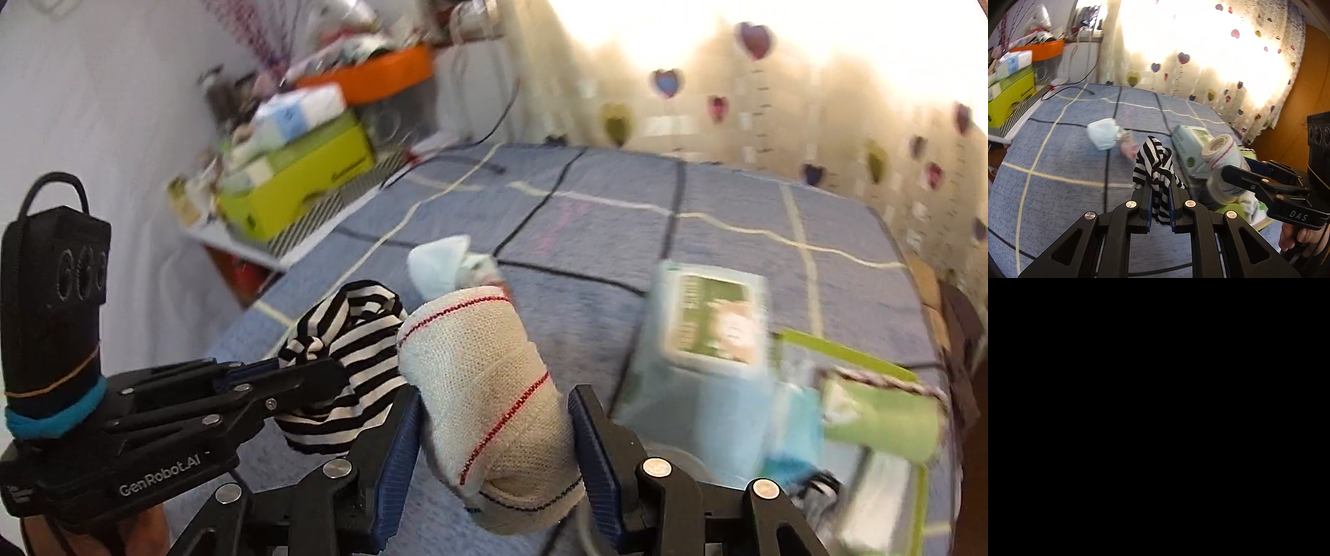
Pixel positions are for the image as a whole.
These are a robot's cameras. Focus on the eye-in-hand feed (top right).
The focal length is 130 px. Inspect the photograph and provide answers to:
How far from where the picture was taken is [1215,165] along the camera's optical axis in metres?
0.131

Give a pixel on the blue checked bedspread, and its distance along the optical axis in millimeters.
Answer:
(1061, 163), 210 millimeters

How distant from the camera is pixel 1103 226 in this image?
6.0 cm

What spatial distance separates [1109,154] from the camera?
268 mm

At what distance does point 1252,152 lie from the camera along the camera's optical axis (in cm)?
35.4

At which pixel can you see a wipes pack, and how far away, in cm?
[1189, 143], 30.6 cm

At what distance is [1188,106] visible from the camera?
0.610 meters

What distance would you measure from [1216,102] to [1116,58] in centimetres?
62.2

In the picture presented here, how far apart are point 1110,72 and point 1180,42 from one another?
377 mm

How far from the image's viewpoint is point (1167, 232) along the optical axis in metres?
0.181

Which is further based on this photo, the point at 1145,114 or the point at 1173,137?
the point at 1145,114

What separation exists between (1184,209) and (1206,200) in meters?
0.186

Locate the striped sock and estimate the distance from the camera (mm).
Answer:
(1154, 169), 107 mm

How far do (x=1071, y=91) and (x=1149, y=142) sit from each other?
0.472 metres

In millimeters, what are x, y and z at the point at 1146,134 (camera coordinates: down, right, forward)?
(-13, -33, 354)

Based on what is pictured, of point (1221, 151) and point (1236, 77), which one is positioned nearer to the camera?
point (1221, 151)

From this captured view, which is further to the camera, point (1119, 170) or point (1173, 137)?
point (1173, 137)

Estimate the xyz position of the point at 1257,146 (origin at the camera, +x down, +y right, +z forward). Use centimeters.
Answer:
(5.7, 86.8, 95.2)

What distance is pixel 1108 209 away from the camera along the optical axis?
182 millimetres

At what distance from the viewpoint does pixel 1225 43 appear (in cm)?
53.8
